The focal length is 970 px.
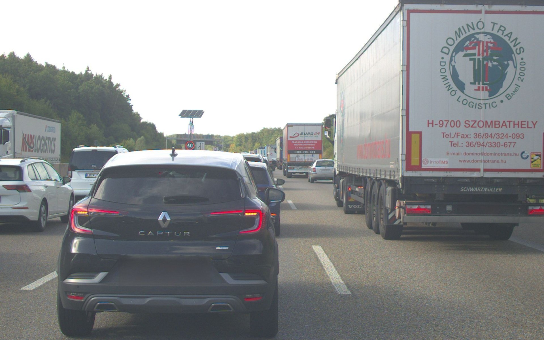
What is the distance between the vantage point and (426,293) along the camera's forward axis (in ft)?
36.1

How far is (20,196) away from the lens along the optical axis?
1835cm

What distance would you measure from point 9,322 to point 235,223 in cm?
270

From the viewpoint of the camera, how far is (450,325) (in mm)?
8737

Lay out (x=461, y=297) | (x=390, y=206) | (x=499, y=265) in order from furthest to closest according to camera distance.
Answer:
(x=390, y=206)
(x=499, y=265)
(x=461, y=297)

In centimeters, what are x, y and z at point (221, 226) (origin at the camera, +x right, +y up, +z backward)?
(-37, -46, -737)

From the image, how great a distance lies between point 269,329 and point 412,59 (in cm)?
813

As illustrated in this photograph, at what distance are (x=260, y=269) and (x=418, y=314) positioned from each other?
2694mm

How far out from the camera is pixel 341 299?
10.4 m

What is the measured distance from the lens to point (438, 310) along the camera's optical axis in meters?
9.71

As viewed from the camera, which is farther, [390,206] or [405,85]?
[390,206]

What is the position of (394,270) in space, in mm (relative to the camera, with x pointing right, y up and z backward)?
(1717, -1425, -13389)

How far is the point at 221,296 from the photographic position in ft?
23.8

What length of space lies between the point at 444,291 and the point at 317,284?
149 cm

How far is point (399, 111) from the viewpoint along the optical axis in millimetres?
14978

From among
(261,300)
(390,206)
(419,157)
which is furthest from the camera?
(390,206)

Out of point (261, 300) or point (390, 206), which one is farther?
point (390, 206)

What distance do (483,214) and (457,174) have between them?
31.5 inches

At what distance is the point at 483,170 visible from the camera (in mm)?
14875

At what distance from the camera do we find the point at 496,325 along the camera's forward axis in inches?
351

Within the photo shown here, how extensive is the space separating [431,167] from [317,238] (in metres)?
3.96

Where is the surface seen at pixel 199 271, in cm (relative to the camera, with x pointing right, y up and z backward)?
(-53, -79, -736)

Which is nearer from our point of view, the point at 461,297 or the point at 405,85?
the point at 461,297
